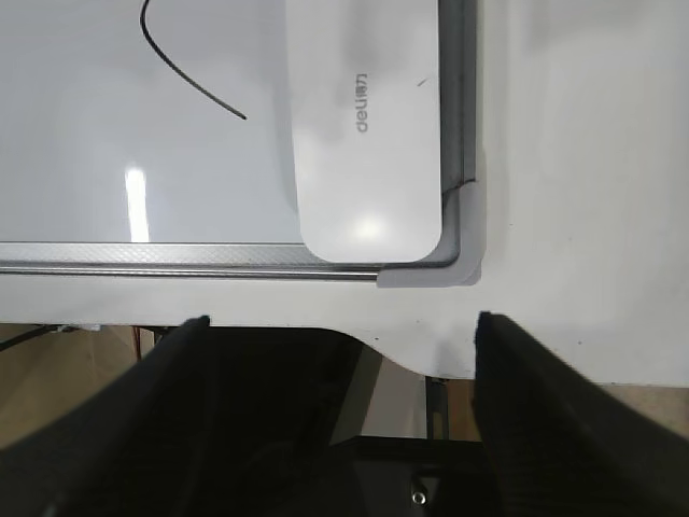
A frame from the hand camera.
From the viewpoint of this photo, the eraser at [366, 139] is 21 cm away.
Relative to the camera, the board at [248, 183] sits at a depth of 25 cm.
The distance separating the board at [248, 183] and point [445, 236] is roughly 10 cm.
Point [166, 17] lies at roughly 25 cm from the camera.
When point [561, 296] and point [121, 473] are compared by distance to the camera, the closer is point [121, 473].
